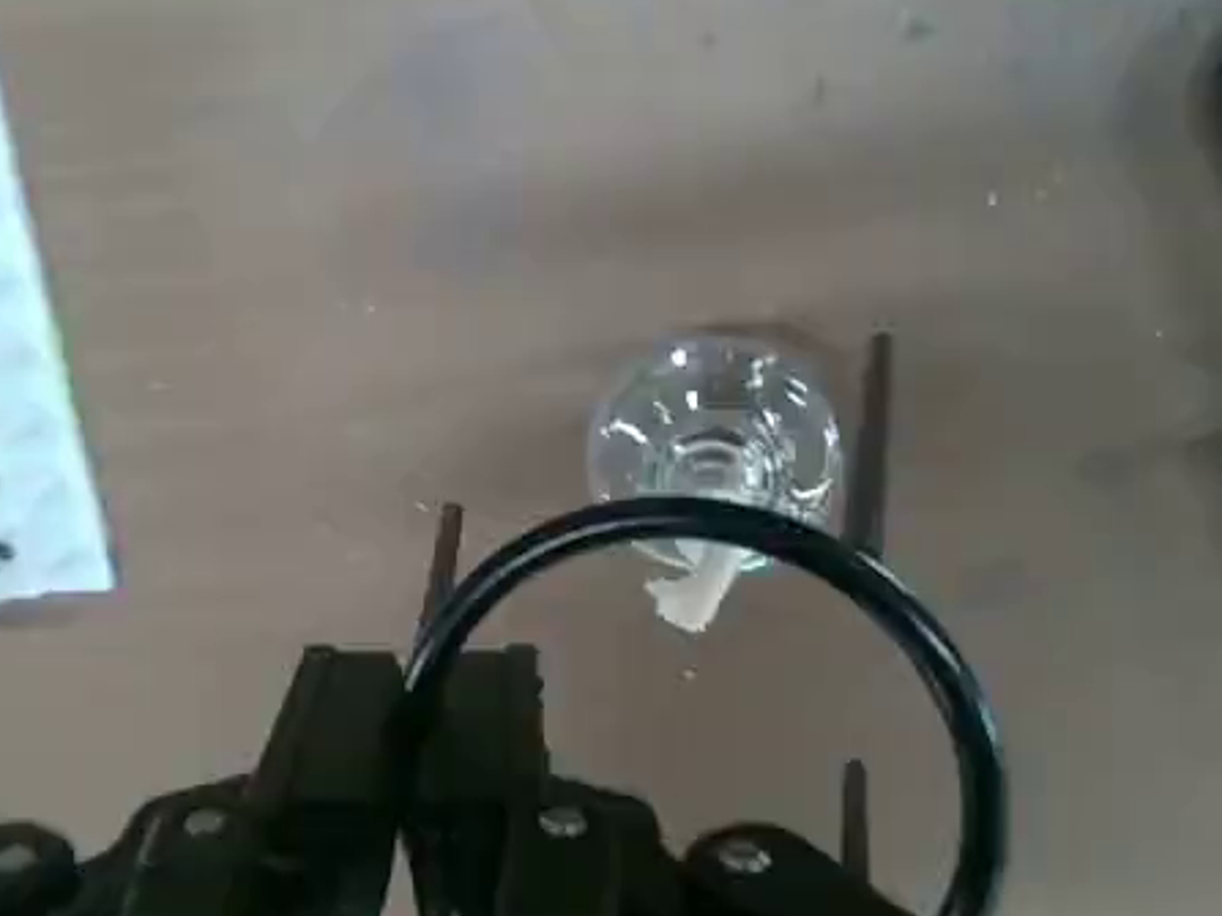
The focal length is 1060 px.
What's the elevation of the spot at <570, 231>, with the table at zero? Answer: 0 mm.
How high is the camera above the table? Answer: 359 mm.
